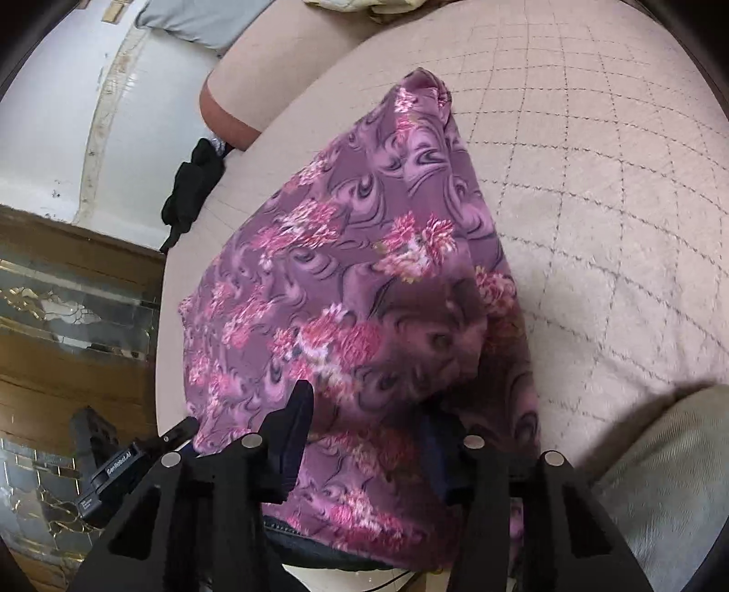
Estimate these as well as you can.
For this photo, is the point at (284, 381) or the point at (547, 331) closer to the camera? The point at (547, 331) is nearer.
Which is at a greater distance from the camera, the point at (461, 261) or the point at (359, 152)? Farther: the point at (359, 152)
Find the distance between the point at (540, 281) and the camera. Estimated at 4.6 inches.
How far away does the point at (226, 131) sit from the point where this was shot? 21.0 inches, roughly.
